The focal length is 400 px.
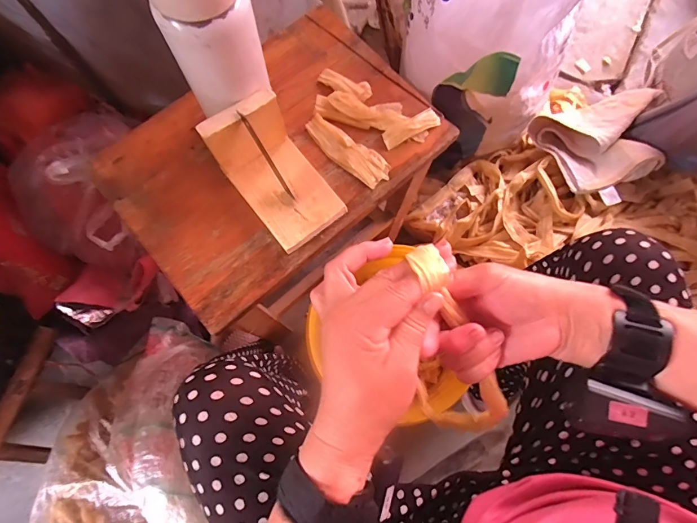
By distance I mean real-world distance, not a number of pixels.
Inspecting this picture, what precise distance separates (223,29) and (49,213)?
0.494 meters

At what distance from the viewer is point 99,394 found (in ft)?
1.988

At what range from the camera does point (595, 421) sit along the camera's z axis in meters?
0.273

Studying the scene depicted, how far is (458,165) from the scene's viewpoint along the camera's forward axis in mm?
820

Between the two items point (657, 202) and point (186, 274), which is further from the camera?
point (657, 202)

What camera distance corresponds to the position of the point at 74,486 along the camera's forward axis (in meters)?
0.536

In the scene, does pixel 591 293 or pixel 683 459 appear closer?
pixel 591 293

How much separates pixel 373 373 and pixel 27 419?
0.825 metres

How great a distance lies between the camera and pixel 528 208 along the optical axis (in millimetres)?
742

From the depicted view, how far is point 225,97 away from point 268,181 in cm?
8.7

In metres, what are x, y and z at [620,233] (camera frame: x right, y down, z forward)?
(0.267, -0.028, 0.391)

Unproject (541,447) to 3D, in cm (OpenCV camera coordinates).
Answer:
(18.6, 18.0, 38.4)

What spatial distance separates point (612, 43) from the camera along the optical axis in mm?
985

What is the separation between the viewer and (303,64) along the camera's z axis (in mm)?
467

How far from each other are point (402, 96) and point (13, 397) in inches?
24.01

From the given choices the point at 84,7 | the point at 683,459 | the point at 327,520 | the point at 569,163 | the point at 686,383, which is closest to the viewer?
the point at 327,520

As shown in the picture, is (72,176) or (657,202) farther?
(657,202)

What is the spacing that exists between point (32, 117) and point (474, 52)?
2.216 ft

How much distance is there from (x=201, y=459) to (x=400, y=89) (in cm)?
41.9

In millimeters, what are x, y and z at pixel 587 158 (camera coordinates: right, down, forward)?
(439, -189, 728)

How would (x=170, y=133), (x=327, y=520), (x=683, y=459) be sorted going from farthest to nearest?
(x=170, y=133), (x=683, y=459), (x=327, y=520)

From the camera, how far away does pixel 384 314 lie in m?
0.242

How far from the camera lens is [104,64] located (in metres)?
0.596
